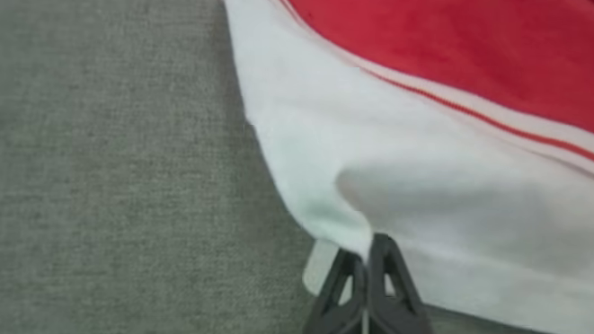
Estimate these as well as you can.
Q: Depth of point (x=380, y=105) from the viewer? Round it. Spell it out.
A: thirteen centimetres
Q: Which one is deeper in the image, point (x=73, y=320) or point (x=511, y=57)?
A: point (x=511, y=57)
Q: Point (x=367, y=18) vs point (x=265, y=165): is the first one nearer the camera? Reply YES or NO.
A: NO
